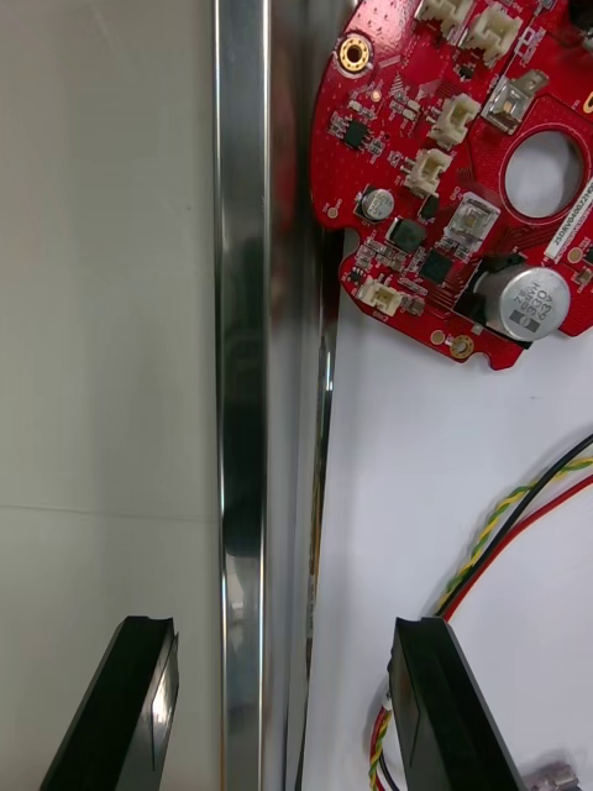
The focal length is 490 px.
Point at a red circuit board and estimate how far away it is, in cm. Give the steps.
Pixel: (408, 72)
Edges: (451, 29), (451, 357)
Size in pixels = 357 - 29 = 328 px
Physical size ≈ 6.9 cm
Distance = focal length × physical size / size in pixels = 490 × 6.9 / 328 = 10.3 cm
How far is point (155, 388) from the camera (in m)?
0.138
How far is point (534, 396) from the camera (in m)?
0.128
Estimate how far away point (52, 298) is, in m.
0.132
